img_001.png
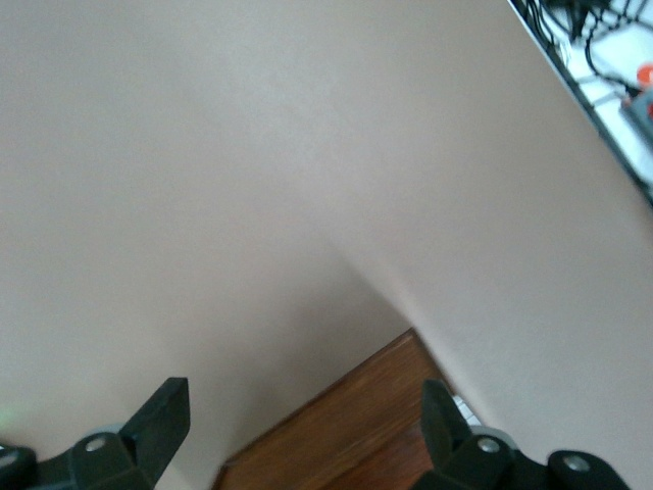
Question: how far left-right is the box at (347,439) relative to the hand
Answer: Right 1.1 in

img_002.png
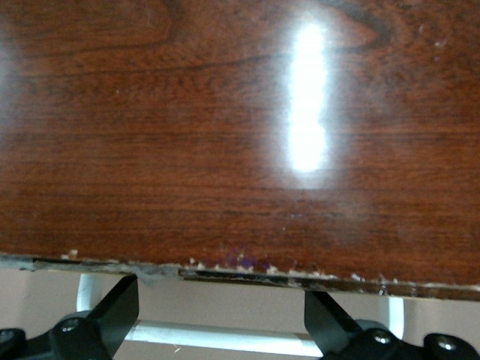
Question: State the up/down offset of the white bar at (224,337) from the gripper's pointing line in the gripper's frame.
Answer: Down 1.5 in

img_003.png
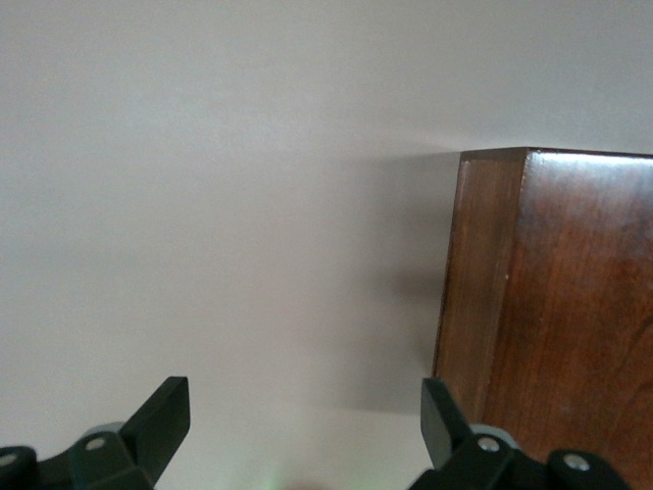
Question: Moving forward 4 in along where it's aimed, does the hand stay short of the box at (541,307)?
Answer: Yes

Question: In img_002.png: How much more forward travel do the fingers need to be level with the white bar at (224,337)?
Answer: 0.7 in

